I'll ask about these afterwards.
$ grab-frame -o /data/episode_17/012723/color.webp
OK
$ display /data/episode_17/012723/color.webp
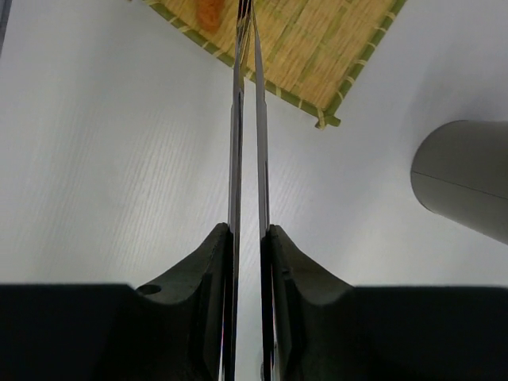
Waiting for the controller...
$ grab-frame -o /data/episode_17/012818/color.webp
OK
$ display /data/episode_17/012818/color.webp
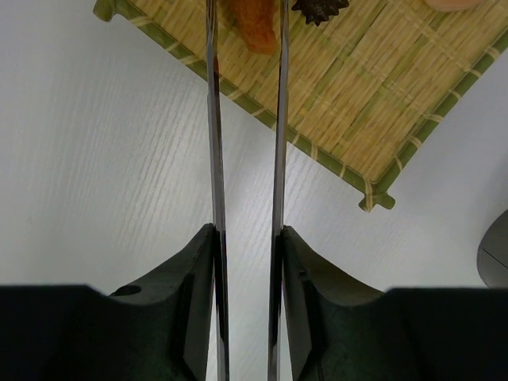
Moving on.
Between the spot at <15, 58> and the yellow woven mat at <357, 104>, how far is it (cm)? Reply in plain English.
Somewhere around 22.0 centimeters.
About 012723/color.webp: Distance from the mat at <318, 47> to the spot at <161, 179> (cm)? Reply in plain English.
Best guess: 19.6 centimeters.
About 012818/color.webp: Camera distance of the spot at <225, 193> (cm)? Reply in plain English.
Looks like 23.0 centimeters.
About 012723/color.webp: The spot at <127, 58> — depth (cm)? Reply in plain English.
27.9 centimeters.
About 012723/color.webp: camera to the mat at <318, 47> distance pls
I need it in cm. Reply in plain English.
Roughly 28.8 centimeters from the viewpoint.
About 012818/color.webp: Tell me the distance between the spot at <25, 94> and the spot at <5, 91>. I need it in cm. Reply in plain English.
It's about 1.2 centimeters.
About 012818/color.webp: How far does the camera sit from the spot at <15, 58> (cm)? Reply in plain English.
Looks like 19.2 centimeters.
